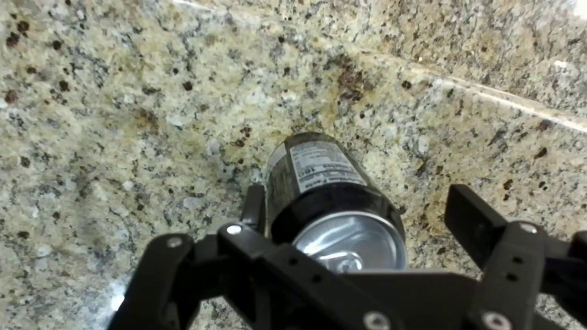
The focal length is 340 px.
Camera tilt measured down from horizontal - 70°
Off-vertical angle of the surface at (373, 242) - 87°
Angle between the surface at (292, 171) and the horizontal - 87°
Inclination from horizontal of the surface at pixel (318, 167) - 86°
